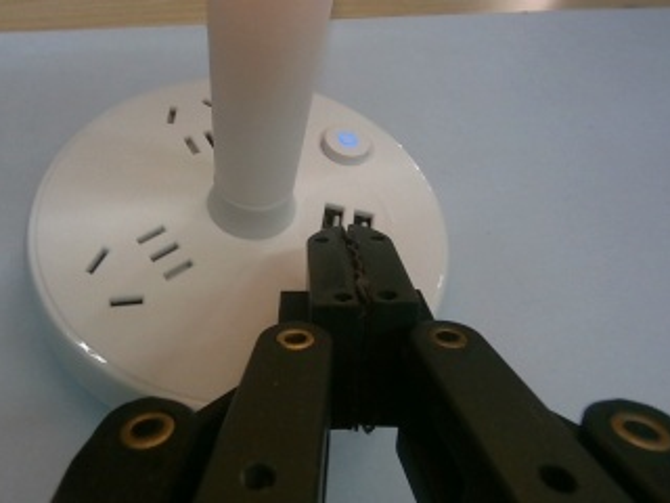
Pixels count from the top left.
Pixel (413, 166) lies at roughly 15 centimeters from the camera.
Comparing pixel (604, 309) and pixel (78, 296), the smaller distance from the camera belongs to pixel (78, 296).
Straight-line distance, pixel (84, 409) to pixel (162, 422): 7 centimeters.
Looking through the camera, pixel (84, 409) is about 11 centimeters away.
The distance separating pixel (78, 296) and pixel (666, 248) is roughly 22 centimeters.
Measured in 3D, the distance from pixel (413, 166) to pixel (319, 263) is 7 centimeters.
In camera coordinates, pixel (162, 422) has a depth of 6 centimeters.
